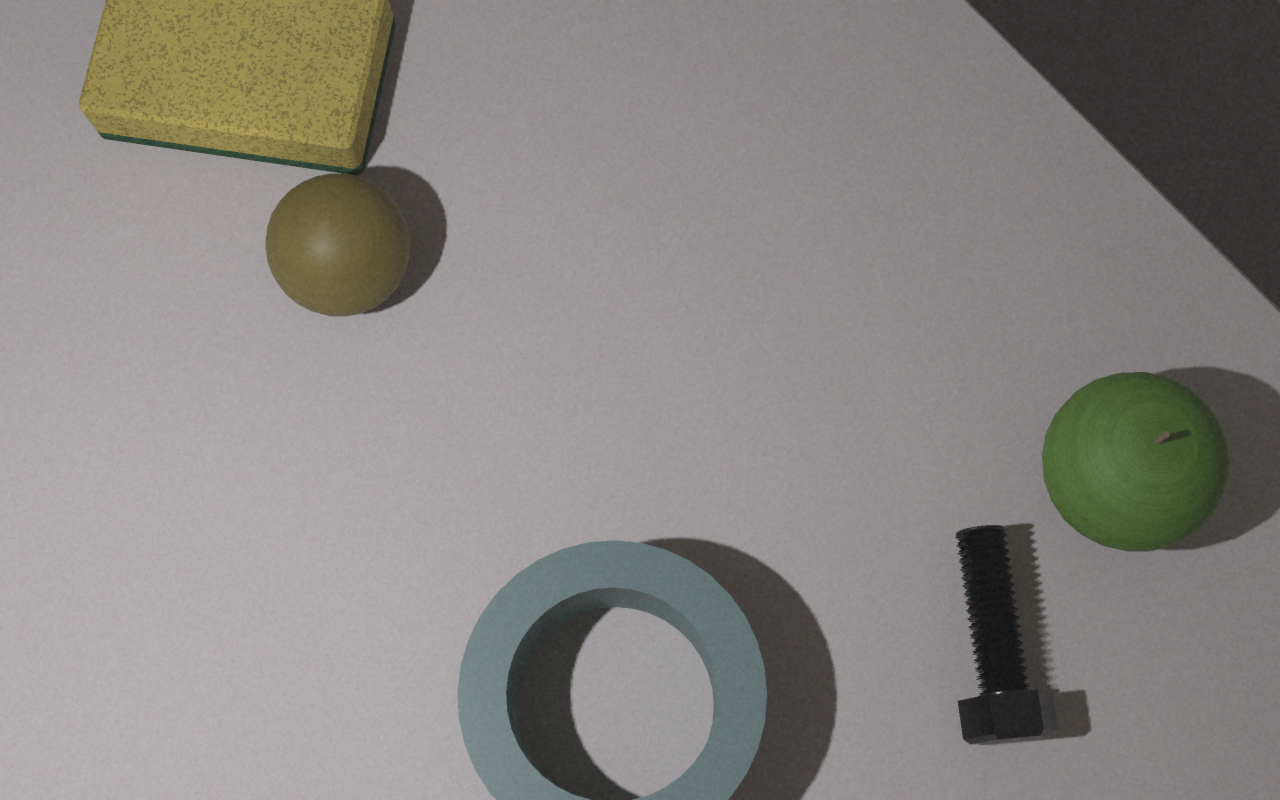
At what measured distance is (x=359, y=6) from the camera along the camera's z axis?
2.295ft

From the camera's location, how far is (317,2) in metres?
0.700

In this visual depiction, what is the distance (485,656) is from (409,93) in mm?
253

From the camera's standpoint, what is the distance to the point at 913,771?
645 millimetres

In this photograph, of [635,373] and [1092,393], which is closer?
[1092,393]

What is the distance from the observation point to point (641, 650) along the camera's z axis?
0.658 metres

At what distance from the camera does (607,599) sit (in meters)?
0.642

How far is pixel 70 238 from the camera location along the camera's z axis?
0.705 metres

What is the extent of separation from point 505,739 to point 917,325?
0.784ft

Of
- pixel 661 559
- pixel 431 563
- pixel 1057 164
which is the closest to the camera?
pixel 661 559

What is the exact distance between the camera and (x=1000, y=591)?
638 mm

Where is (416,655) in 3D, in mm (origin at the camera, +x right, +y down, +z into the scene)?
(-87, 99, 658)

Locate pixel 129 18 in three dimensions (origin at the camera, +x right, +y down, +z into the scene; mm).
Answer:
(-211, -158, 699)

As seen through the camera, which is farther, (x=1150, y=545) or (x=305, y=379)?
(x=305, y=379)

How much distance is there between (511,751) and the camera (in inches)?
23.65

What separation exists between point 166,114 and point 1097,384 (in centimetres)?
38.4

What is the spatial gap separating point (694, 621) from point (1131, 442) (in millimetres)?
171
